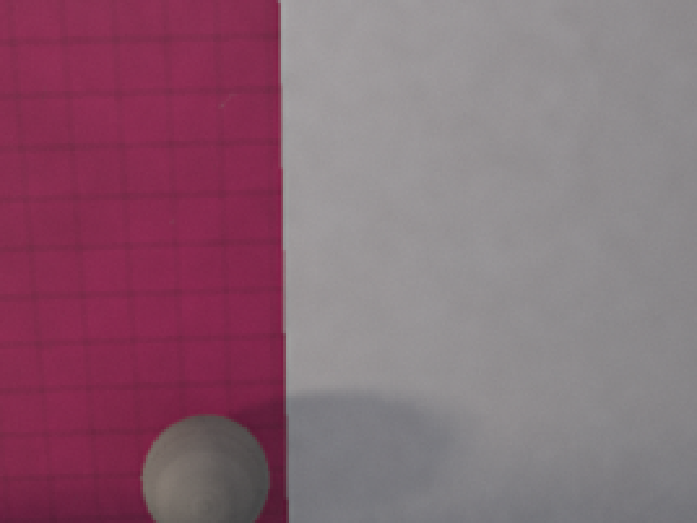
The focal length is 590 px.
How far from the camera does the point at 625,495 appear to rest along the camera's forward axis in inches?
12.72

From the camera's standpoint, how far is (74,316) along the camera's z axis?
0.849 ft

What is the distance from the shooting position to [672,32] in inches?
12.37

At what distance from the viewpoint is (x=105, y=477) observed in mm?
264

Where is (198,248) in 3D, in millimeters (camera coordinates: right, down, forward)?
(-73, -4, 271)

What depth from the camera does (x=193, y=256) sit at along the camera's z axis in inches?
10.64

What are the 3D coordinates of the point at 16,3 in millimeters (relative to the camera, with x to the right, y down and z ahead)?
(-148, -111, 250)

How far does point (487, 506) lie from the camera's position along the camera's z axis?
30.8cm

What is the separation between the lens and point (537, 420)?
31.1 centimetres

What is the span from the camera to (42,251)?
0.255 metres

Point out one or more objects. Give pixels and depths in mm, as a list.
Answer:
- ball (204,477): 222 mm
